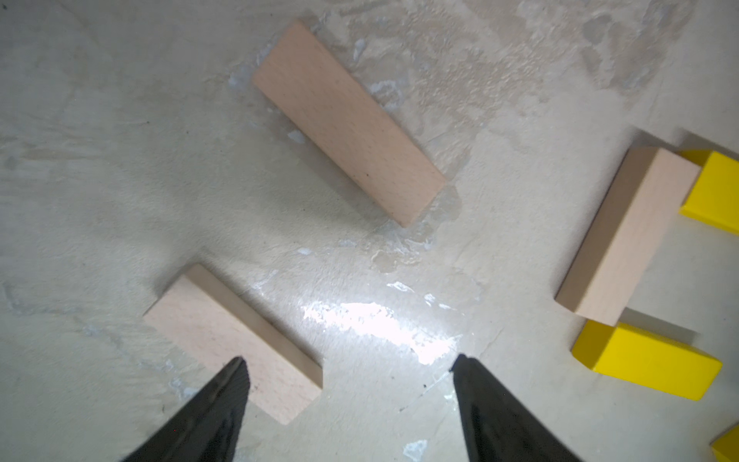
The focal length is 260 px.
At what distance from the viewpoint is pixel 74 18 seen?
4.08 inches

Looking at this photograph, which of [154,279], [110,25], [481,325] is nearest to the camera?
[110,25]

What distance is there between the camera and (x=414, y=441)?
0.169 metres

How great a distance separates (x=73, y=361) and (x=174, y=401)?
53mm

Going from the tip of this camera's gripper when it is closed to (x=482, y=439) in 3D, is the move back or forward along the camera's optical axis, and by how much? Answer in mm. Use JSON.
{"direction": "back", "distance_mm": 17}

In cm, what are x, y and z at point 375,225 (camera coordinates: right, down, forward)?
(0.8, 0.0, 13.6)

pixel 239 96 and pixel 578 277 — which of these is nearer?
pixel 239 96

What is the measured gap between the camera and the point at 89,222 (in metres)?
0.120

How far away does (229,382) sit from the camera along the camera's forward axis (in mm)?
82

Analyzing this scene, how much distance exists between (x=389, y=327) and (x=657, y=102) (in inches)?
7.17

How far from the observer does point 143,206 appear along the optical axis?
12.1 cm

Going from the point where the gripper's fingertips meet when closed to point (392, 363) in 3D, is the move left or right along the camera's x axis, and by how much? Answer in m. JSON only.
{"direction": "right", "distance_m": 0.019}

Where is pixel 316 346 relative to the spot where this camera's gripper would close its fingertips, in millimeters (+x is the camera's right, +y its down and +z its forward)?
(-25, 14, 51)

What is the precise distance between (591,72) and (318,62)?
0.136 metres

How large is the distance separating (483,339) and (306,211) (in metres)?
0.128

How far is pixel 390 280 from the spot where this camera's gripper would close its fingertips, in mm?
55

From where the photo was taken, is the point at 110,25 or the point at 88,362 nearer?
the point at 110,25

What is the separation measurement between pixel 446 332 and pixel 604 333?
94 millimetres

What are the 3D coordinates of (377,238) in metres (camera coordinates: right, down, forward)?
(0.009, 0.006, 0.137)

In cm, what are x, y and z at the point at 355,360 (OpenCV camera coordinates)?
(-0.3, 7.4, 15.1)

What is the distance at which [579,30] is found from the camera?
0.124 metres

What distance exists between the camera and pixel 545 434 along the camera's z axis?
0.203 ft

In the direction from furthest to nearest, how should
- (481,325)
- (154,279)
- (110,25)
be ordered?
(481,325) → (154,279) → (110,25)

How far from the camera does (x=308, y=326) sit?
5.66 inches

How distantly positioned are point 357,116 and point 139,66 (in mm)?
94

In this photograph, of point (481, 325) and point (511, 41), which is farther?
point (481, 325)

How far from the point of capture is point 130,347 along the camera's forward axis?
0.442ft
